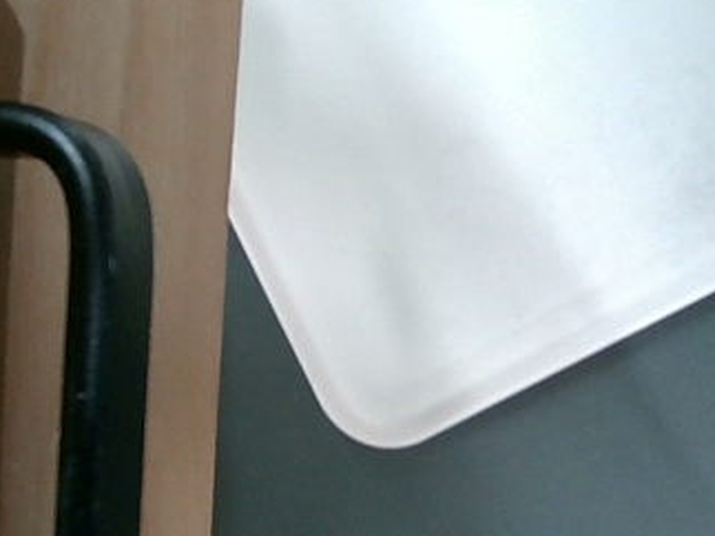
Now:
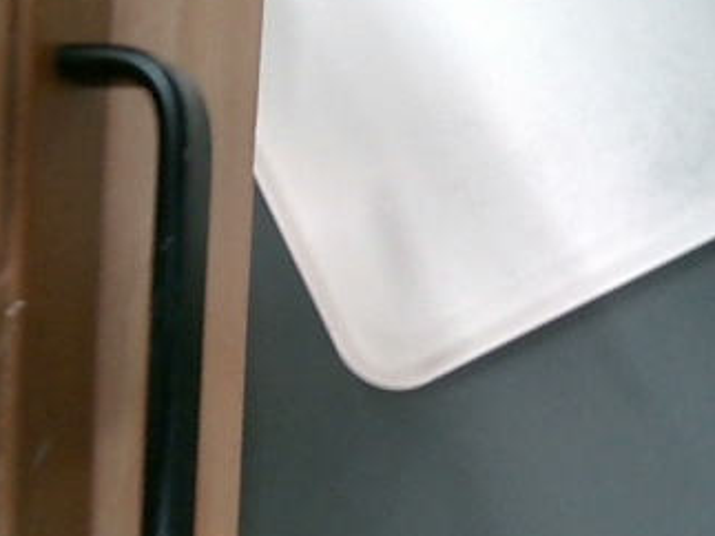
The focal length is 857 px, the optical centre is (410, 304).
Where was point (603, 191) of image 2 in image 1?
[623, 218]
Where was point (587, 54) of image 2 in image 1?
[602, 62]
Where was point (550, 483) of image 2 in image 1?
out of view
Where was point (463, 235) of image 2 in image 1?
[464, 270]
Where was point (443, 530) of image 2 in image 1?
out of view
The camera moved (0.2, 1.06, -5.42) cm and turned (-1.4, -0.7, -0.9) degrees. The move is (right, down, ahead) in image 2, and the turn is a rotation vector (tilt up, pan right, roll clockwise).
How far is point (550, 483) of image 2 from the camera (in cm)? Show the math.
Same point in image 1: out of view, so can't triangulate
Depth by eye ≈ 42.1 cm
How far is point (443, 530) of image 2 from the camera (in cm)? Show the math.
Same point in image 1: out of view, so can't triangulate
Depth by eye ≈ 43.6 cm
